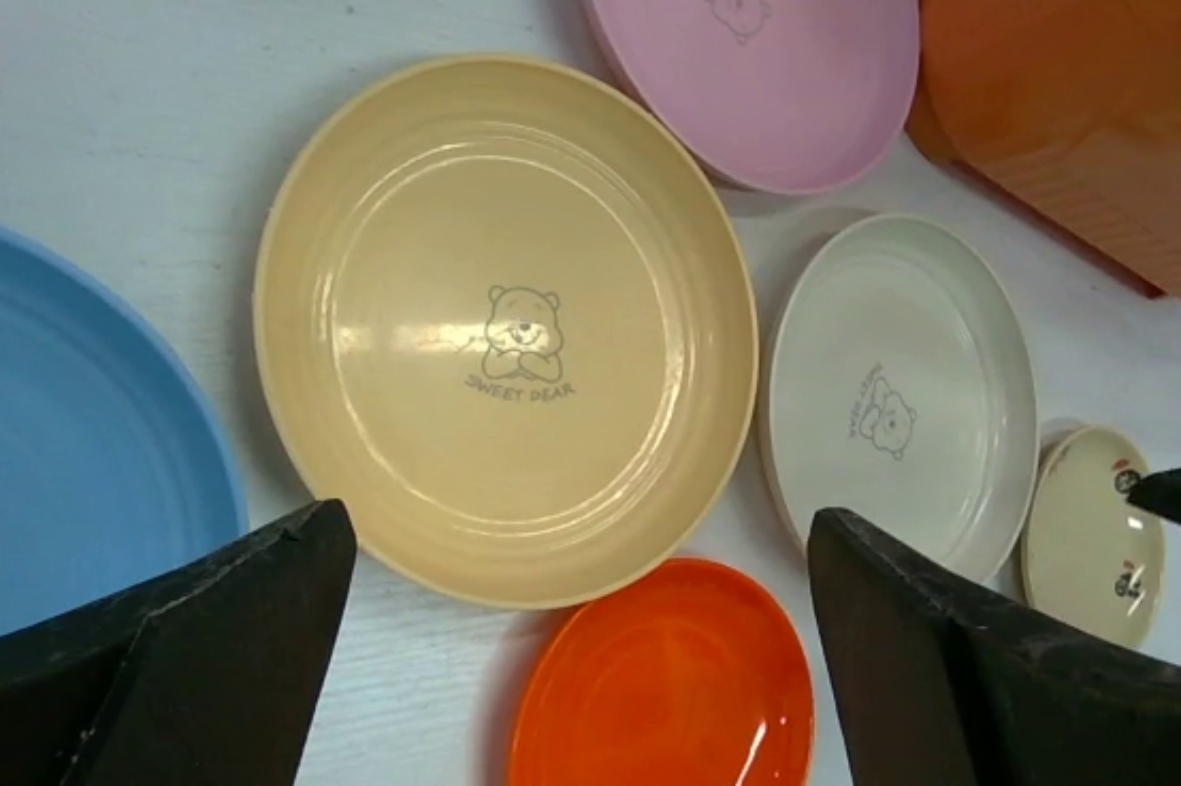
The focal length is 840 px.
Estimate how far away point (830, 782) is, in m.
0.406
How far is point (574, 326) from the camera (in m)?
0.334
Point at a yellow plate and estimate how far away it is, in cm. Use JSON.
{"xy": [506, 337], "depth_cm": 31.9}
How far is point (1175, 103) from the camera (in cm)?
34.2
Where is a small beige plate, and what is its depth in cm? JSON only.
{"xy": [1094, 554], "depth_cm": 52.4}
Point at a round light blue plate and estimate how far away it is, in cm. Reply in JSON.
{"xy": [90, 480], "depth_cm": 24.6}
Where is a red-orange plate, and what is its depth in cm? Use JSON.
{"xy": [661, 735], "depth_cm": 35.0}
